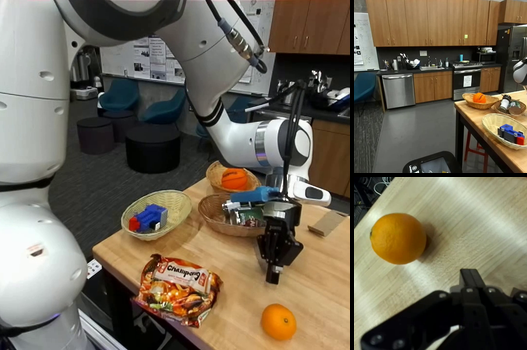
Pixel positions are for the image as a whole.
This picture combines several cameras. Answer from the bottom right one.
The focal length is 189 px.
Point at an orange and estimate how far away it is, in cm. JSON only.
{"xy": [398, 238], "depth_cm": 17.4}
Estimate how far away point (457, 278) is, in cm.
20.1
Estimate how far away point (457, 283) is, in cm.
20.1
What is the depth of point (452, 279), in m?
0.20
